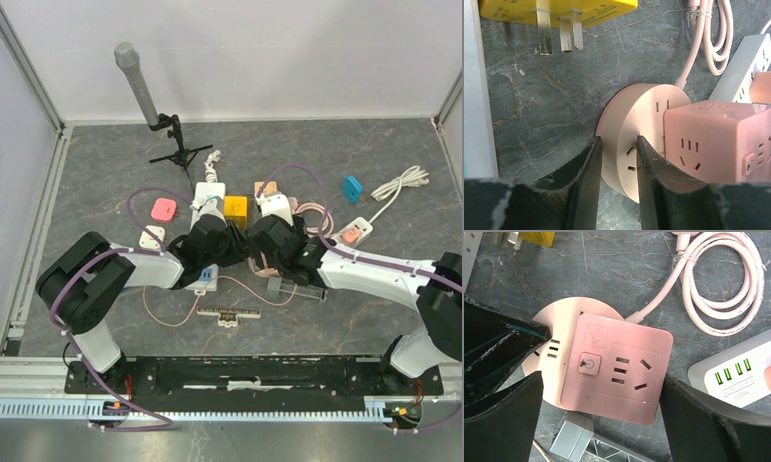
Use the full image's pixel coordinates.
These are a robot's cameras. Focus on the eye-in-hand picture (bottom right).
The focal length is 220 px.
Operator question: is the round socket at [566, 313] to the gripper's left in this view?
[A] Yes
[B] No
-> [A] Yes
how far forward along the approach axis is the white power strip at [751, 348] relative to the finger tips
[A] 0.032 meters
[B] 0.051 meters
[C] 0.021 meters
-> [B] 0.051 meters
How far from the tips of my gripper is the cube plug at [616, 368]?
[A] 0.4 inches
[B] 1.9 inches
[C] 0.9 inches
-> [C] 0.9 inches
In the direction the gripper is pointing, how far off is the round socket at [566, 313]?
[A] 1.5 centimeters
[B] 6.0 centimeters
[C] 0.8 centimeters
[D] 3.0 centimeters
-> [B] 6.0 centimeters
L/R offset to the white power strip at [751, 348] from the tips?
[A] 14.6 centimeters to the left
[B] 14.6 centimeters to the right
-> [B] 14.6 centimeters to the right
